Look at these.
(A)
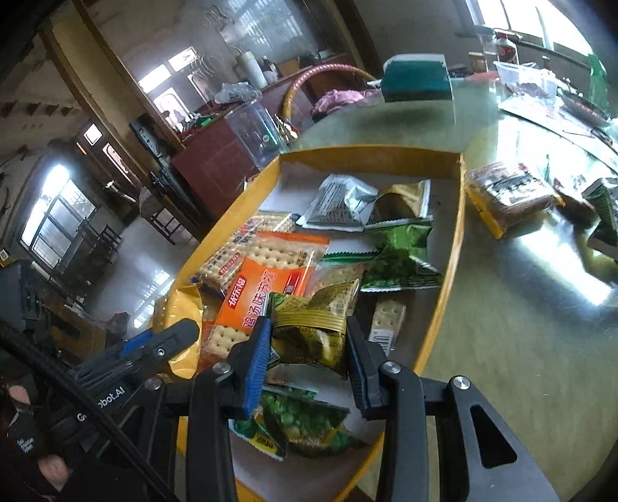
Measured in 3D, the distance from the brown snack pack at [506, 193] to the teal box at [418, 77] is 31.6 cm.
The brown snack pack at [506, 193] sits 14.3 cm from the camera.
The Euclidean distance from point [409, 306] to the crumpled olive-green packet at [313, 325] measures 6.9 cm.
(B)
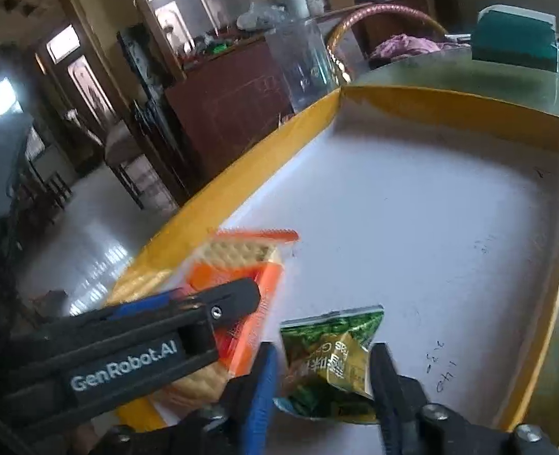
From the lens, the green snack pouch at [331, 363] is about 11.1 cm away.
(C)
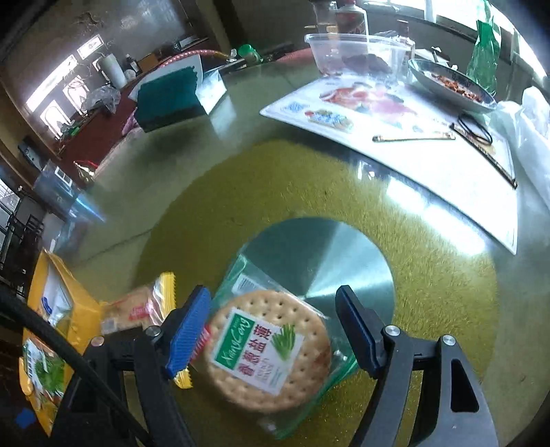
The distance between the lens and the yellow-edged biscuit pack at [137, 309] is 11.9 cm.
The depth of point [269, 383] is 8.9 cm.
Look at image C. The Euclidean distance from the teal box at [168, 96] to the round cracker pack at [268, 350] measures 32.5 cm.
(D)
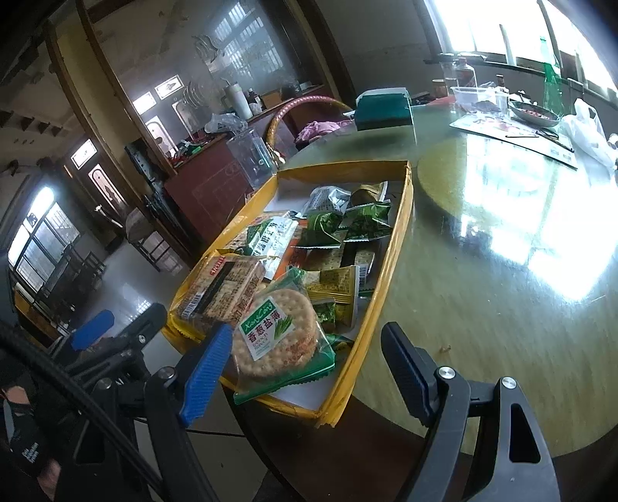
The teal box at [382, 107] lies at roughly 44.4 cm from the camera.
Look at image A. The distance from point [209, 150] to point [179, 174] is 19.7 cm.
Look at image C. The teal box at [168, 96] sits 23.2 cm from the camera.
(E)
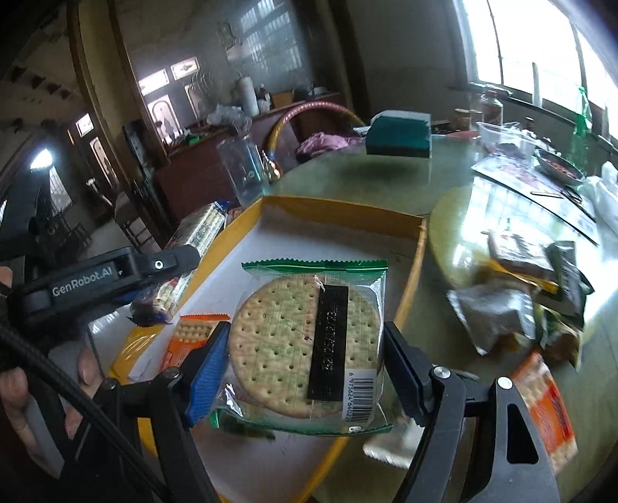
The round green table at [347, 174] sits 43.4 cm from the camera.
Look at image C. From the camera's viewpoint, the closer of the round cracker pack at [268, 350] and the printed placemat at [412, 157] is the round cracker pack.
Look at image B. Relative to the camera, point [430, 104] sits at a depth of 24.0 cm.
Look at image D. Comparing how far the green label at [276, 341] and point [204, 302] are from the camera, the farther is point [204, 302].
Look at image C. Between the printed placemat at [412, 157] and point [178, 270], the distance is 22.7 cm.
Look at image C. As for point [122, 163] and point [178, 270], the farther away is point [122, 163].
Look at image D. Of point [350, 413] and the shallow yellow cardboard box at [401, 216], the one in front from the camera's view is point [350, 413].
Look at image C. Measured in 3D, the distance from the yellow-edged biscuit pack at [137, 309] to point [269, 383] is 10.0 cm.
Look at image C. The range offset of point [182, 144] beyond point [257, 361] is 15.9 cm.
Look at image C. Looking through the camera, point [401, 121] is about 17.7 cm away.
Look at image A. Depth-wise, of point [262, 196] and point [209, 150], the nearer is point [262, 196].
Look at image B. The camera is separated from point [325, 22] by 110.1 cm.
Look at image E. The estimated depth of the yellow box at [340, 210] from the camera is 27.4 cm.
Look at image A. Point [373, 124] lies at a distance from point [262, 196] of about 24.4 cm.
